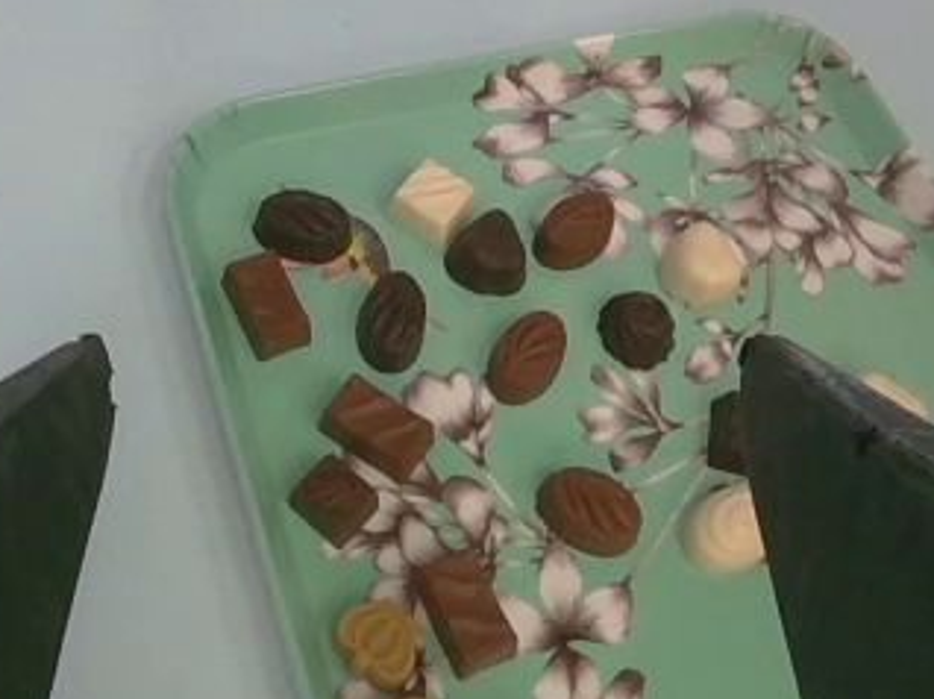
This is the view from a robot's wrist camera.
Horizontal move in the image needed to bring the tray at [735, 118] to the dark chocolate at [489, 251]: left.
Sliding the tray at [735, 118] over to the dark chocolate at [489, 251] would move it in the image in this vertical direction: down.
